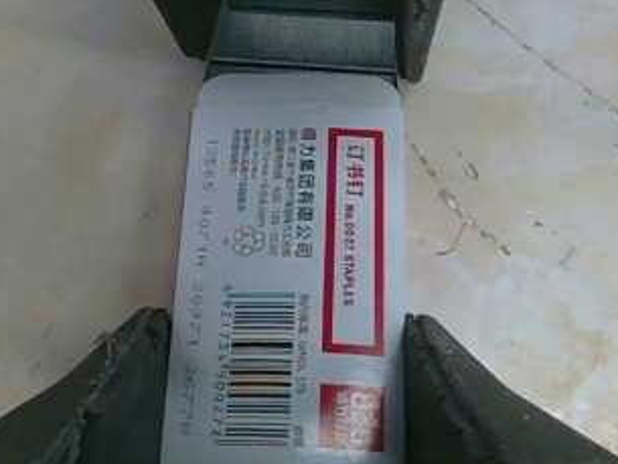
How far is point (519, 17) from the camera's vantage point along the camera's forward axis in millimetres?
172

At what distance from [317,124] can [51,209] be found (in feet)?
0.161

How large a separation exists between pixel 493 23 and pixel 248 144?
0.060 meters

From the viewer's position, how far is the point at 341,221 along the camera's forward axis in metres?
0.138

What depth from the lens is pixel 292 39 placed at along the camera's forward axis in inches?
6.04

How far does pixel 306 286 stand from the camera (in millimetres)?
134

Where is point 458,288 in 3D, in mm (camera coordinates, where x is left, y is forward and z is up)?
(-25, 149, -9)

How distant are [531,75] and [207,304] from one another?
7.8 centimetres

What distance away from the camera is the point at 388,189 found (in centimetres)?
14.0

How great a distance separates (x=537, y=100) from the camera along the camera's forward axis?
0.164m

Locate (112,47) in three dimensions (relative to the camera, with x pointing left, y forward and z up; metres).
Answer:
(0.038, 0.167, 0.035)

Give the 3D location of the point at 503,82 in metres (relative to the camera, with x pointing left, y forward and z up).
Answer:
(-0.036, 0.166, 0.028)

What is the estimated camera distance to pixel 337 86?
0.148 metres

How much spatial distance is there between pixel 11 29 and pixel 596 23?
114mm

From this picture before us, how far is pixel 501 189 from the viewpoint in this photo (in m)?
0.157

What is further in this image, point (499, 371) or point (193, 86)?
point (193, 86)

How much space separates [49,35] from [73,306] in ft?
0.185

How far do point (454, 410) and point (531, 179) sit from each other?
0.216 ft

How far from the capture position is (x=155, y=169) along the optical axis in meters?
0.156
